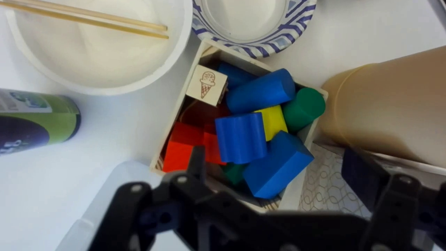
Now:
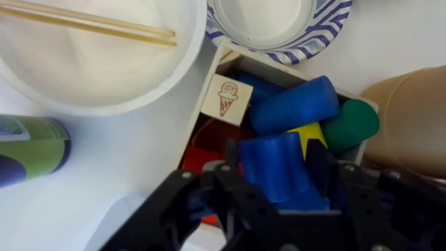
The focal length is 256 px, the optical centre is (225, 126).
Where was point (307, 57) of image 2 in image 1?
[276, 51]
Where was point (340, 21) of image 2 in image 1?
[304, 22]
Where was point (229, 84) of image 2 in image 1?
[208, 73]
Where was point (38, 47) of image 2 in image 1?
[55, 38]
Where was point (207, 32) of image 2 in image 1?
[193, 28]
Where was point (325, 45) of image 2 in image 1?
[291, 42]
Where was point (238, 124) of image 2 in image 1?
[215, 105]
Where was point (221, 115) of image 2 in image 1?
[201, 98]
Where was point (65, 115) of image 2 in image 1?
[75, 94]
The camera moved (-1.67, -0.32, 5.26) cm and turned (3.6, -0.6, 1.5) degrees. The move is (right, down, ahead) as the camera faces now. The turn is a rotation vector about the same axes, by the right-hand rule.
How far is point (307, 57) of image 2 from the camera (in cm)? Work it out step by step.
In image 1: (276, 51)
Lens distortion: small
Without the rotation = (276, 51) rotated by (-3.6, 0.6, -1.5) degrees = (276, 67)
Shift in x = 276 - 307 = -31 px
Pixels from centre = 276 - 225 = 51 px
Depth = (focal length * move right - pixels from centre * move ahead) / shift = (256 * (-1.67) - 51 * 5.26) / (-31) = (-427.52 - 268.26) / (-31) = -695.78 / (-31) = 22.4 cm
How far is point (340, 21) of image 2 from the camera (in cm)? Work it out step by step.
In image 1: (304, 22)
Lens distortion: small
Without the rotation = (304, 22) rotated by (-3.6, 0.6, -1.5) degrees = (303, 38)
Shift in x = 303 - 340 = -37 px
Pixels from centre = 303 - 225 = 78 px
Depth = (focal length * move right - pixels from centre * move ahead) / shift = (256 * (-1.67) - 78 * 5.26) / (-37) = (-427.52 - 410.28) / (-37) = -837.8 / (-37) = 22.6 cm
